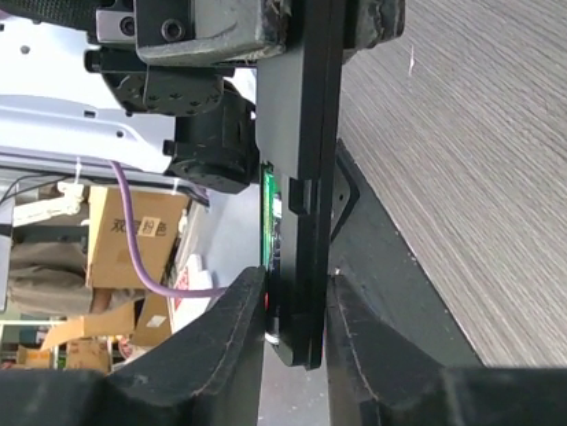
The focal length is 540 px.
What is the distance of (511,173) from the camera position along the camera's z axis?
304 millimetres

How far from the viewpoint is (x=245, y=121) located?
47.5cm

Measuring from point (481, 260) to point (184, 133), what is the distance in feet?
0.823

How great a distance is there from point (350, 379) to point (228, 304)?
44 millimetres

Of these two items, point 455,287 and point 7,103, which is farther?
point 7,103

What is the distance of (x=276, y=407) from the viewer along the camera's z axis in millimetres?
557

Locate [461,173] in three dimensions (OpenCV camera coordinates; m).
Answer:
(0.115, -0.025, 0.342)

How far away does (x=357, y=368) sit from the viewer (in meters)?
0.078

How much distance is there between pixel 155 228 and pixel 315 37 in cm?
91.5

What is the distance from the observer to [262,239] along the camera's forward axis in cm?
14.3

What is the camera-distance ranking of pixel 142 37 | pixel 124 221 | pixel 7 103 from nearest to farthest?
pixel 142 37, pixel 7 103, pixel 124 221

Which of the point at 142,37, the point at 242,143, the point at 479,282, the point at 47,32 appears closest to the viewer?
the point at 142,37

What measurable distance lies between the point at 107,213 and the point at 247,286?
2.870ft

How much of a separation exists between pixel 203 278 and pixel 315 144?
70.7cm

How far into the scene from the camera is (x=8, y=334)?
11.860 feet

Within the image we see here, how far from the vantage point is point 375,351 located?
0.282 ft

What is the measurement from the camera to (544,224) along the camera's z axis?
28.0cm

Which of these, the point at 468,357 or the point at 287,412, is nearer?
the point at 468,357

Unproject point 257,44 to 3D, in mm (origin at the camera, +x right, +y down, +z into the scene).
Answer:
(-5, -32, 102)

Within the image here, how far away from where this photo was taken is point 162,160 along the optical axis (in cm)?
44.5

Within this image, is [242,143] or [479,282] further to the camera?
[242,143]

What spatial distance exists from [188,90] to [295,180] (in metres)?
0.212

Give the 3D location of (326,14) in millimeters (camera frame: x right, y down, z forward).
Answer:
(8, -37, 101)
